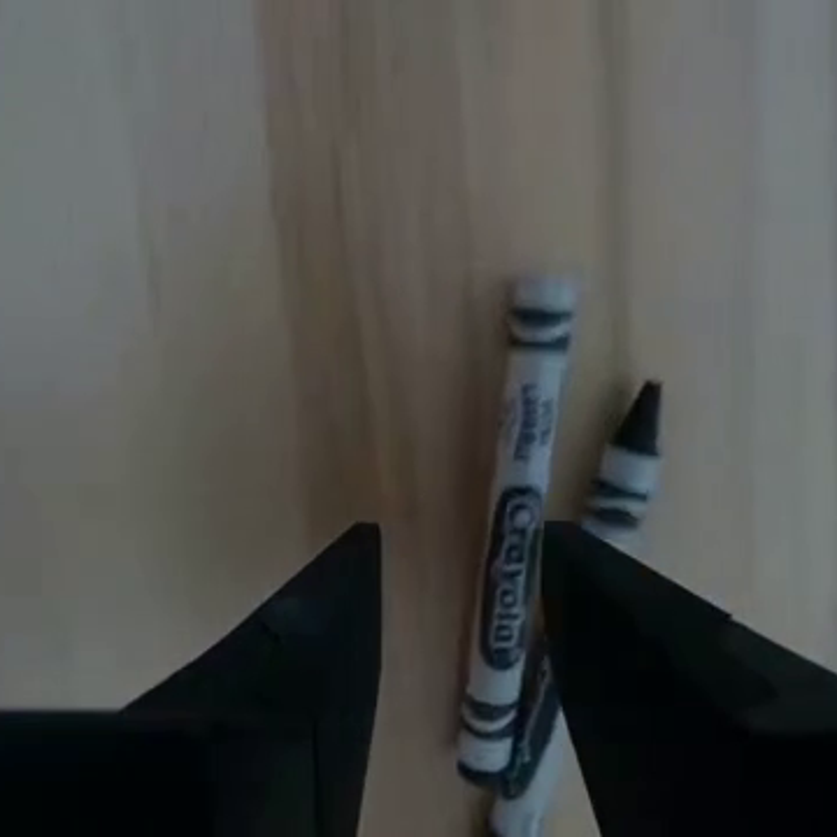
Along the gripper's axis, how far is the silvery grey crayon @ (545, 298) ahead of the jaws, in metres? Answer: Approx. 0.016 metres.
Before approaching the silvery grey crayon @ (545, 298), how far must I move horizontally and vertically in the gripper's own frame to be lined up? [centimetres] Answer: Right: 1.3 centimetres / up: 3.3 centimetres.
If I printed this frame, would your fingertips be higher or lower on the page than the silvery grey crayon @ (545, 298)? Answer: Lower.
